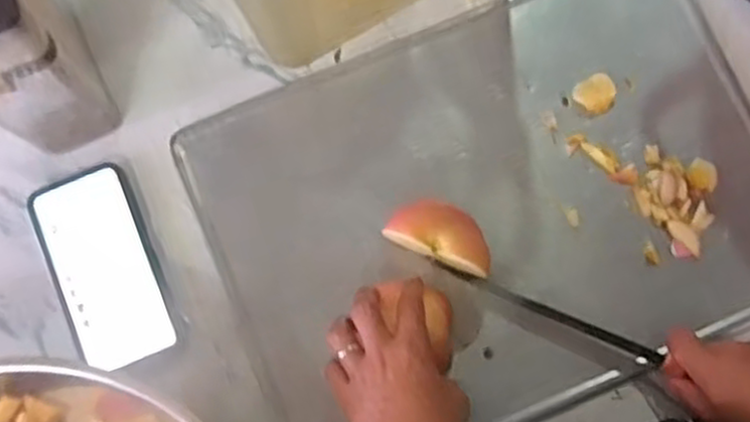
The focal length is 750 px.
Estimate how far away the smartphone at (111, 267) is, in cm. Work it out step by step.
Edge pixels: (71, 176), (139, 362)
Physical size parallel to the image plane ~ 15.8 cm
Size in pixels = sqrt((139 - 71)**2 + (362 - 176)**2) = 198 px
Distance from the camera = focal length * physical size / size in pixels = 750 * 15.8 / 198 = 59.8 cm
